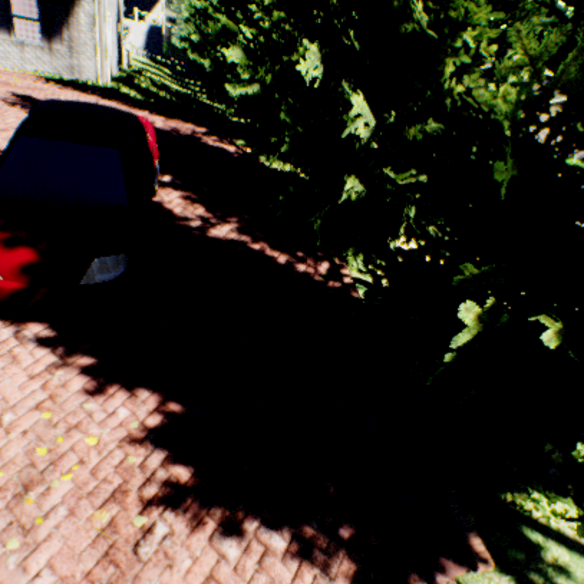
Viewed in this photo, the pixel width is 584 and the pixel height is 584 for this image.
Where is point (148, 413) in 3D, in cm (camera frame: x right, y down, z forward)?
(-154, 135, 497)

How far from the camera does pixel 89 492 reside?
4135 millimetres

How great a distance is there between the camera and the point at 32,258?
5.43 m

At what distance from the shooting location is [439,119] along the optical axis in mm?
3561

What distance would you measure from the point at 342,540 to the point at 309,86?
38.2ft

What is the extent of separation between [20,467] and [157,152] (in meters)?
6.05

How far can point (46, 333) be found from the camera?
18.6 ft

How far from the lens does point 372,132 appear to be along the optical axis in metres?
7.58

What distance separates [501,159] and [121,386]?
14.5ft

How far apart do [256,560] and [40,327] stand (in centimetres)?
381

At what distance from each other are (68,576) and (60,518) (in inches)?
20.1

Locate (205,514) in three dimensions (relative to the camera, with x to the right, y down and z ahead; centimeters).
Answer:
(-79, 209, 414)

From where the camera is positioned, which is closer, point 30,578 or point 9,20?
point 30,578

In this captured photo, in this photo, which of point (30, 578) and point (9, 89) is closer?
point (30, 578)

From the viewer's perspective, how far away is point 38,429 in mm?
4580

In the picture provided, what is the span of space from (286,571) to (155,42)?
66.6 m

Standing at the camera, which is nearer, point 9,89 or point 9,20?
point 9,89

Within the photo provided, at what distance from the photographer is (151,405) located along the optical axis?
5.07 meters

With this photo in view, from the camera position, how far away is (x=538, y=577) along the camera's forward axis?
4.05m

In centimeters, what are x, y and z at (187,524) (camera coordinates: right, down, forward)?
(-94, 213, 404)

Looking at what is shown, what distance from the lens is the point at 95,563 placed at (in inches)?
144

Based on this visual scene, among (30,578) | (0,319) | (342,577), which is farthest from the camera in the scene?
(0,319)

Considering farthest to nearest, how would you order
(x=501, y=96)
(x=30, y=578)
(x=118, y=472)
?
(x=501, y=96), (x=118, y=472), (x=30, y=578)
